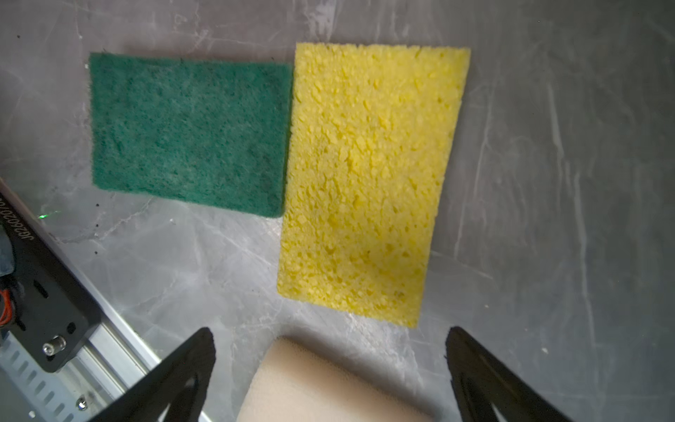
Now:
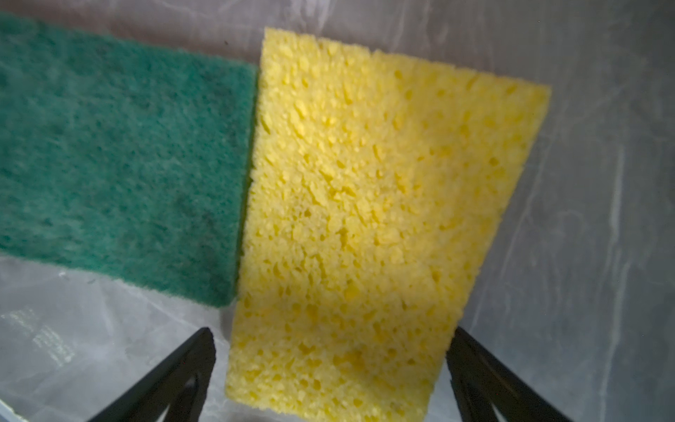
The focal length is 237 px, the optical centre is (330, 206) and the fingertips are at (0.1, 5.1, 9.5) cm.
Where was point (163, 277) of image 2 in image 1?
[239, 200]
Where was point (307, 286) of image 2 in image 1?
[328, 201]
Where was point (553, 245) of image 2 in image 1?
[511, 164]
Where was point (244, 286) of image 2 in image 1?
[288, 205]
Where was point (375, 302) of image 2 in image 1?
[374, 209]
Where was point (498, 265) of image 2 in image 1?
[471, 185]
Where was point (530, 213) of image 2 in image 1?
[488, 142]
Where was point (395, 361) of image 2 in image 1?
[393, 255]
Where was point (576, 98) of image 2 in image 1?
[506, 56]
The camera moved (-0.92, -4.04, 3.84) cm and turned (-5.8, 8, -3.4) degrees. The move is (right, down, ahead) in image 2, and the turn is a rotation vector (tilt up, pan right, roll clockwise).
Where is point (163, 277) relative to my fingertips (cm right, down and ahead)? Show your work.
Same point in image 1: (239, 200)
Lens distortion: small
Corrected for the turn = (239, 200) rotated by (5.8, -8, 3.4) degrees = (199, 168)
Parallax in y = 168 − 277 = -109 px
Pixels from centre = 168 − 206 = -38 px
Depth = (focal length × move down − pixels from centre × move ahead) / parallax = (237 × (-4.04) − (-38) × 3.84) / (-109) = (-957.48 − (-145.92)) / (-109) = -811.56 / (-109) = 7.4 cm
Right of the camera = (x − centre x) × depth / focal length = (163 − 330) × 7.4 / 237 = -5.2 cm
Down from the camera = (y − centre y) × depth / focal length = (277 − 206) × 7.4 / 237 = 2.2 cm
Offset = (right, down, depth) − fingertips = (-5.2, 2.2, 7.4) − (0.1, 5.1, 9.5) = (-5.3, -2.9, -2.1) cm
Between the fingers? no
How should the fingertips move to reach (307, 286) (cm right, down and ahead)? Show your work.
Same point in image 1: (328, 201)
Lens distortion: small
Corrected for the turn = (328, 201) rotated by (5.8, -8, 3.4) degrees = (296, 176)
Parallax in y = 176 − 286 = -110 px
Pixels from centre = 176 − 206 = -30 px
Depth = (focal length × move down − pixels from centre × move ahead) / parallax = (237 × (-4.04) − (-30) × 3.84) / (-110) = (-957.48 − (-115.2)) / (-110) = -842.28 / (-110) = 7.7 cm
Right of the camera ≈ -0.7 cm
Down from the camera ≈ 2.4 cm
Offset = (right, down, depth) − fingertips = (-0.7, 2.4, 7.7) − (0.1, 5.1, 9.5) = (-0.8, -2.7, -1.8) cm
Between the fingers? no
